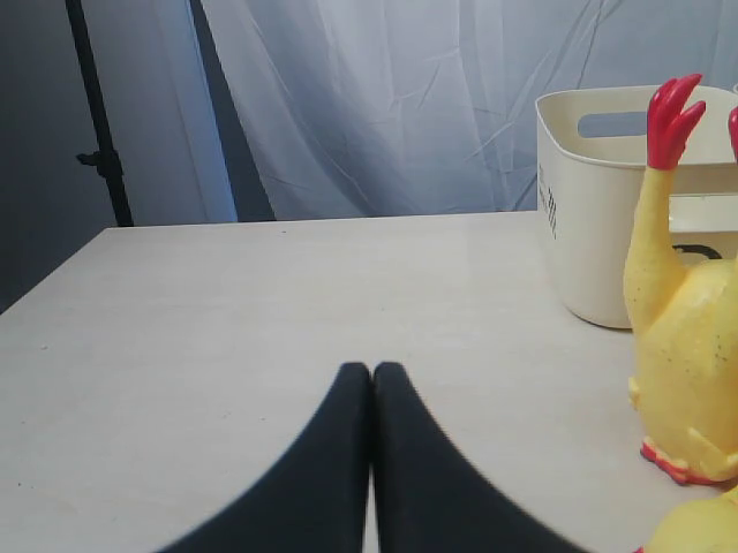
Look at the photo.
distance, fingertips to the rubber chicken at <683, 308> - 23 cm
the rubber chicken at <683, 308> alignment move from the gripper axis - 16 cm right and 6 cm down
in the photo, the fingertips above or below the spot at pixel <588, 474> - above
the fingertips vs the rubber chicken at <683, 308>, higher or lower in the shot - lower
